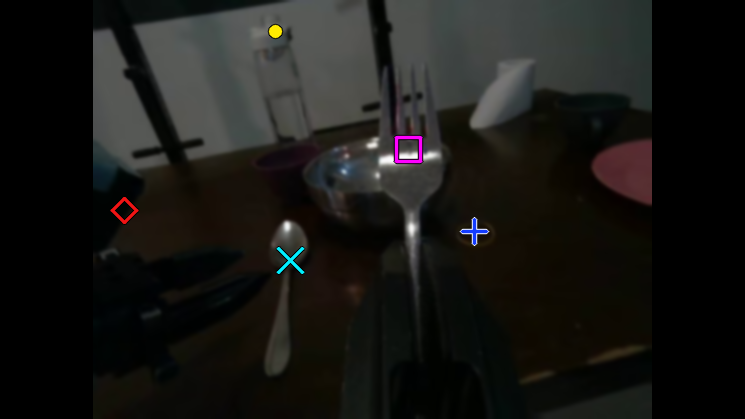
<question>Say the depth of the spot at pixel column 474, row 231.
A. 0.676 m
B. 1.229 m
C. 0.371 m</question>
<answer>C</answer>
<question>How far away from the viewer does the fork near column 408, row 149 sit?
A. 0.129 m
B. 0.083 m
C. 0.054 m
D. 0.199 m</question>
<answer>A</answer>
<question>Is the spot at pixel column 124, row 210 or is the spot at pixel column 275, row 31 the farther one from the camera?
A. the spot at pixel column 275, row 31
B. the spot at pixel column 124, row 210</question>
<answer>A</answer>
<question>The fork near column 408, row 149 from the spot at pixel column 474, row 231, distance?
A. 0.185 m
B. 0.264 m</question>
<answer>B</answer>
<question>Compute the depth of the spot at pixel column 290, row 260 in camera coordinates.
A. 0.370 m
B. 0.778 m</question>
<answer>A</answer>
